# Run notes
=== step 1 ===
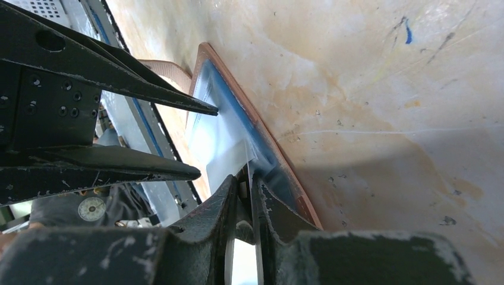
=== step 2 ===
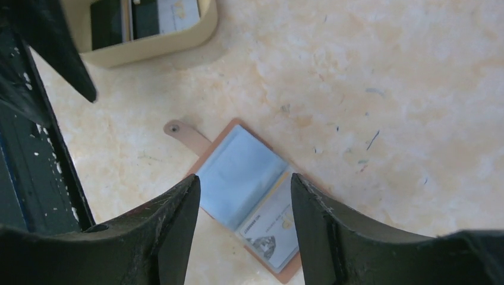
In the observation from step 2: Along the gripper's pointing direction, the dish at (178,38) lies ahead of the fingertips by 20 centimetres.
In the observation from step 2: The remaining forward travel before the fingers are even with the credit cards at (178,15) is 25 centimetres.
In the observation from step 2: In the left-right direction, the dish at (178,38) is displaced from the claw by 8 centimetres left.
